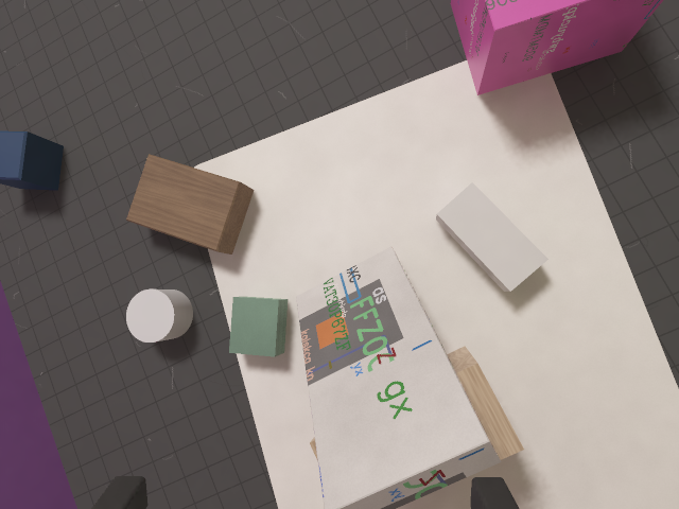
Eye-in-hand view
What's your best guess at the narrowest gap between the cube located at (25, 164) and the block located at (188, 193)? 3.5 inches
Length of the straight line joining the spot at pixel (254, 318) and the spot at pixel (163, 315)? 2.6 inches
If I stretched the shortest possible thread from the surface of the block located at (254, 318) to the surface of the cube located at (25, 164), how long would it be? 7.4 inches
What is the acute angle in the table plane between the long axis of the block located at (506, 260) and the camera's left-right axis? 49°
